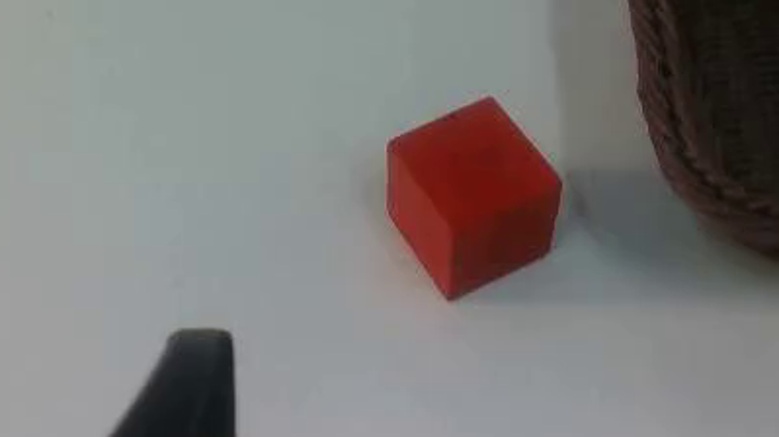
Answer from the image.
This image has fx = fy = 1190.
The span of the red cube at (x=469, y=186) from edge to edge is 6.6 centimeters.
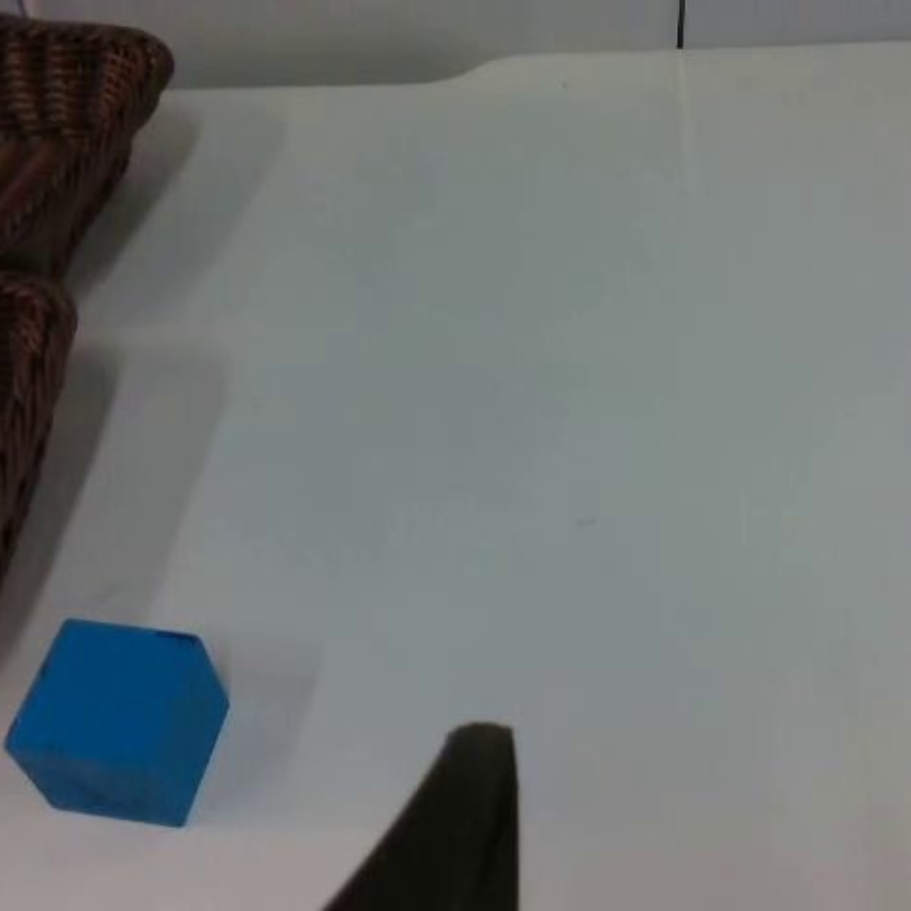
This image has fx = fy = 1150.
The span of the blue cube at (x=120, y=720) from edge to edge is 6.6 centimeters.
